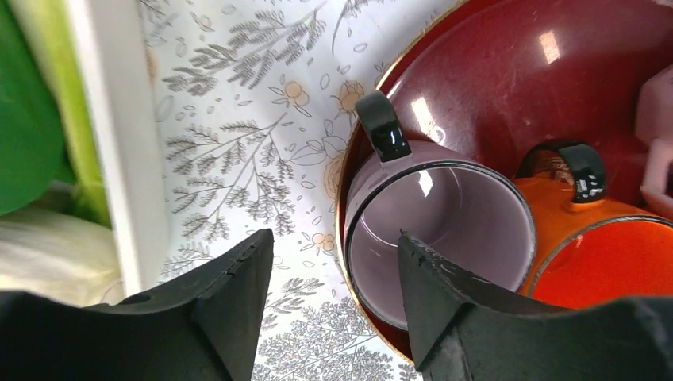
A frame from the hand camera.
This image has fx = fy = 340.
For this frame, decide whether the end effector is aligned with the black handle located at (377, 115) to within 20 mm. No
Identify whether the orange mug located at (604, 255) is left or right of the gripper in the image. Right
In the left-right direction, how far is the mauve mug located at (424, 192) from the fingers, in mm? Right 60 mm
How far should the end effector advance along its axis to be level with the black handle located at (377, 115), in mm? 47 mm
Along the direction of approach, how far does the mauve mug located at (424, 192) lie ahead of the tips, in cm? 6.8 cm
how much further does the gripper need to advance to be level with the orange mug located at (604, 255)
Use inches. 1.0 in
